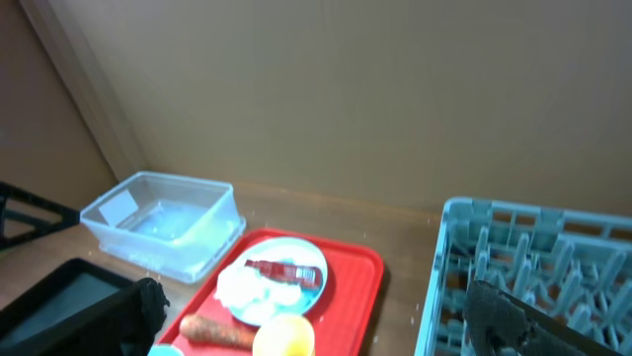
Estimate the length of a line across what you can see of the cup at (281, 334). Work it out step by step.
Physical size ≈ 7.5 cm
Endpoints: (256, 334), (314, 334)
Size in the image = 314 − 256 = 58 px
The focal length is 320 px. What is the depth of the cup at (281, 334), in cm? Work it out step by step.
Depth = focal length × physical size / size in the image = 320 × 7.5 / 58 = 41.4 cm
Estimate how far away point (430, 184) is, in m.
0.634
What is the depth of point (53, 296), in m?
0.633
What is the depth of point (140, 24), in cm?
72.5
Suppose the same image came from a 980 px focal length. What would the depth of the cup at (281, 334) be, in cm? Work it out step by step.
Depth = focal length × physical size / size in the image = 980 × 7.5 / 58 = 126.7 cm
